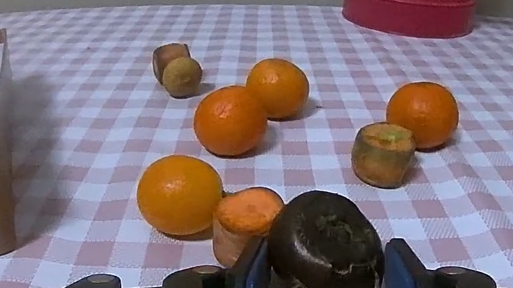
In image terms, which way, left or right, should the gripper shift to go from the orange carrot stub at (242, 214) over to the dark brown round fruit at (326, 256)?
Right.
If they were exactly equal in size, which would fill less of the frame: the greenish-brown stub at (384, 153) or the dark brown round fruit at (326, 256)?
The greenish-brown stub.
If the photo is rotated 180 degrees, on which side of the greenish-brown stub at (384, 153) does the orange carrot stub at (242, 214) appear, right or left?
Right.
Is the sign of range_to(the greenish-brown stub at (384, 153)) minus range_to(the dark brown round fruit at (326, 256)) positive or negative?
Positive.
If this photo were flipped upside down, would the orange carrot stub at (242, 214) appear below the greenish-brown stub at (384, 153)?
No.
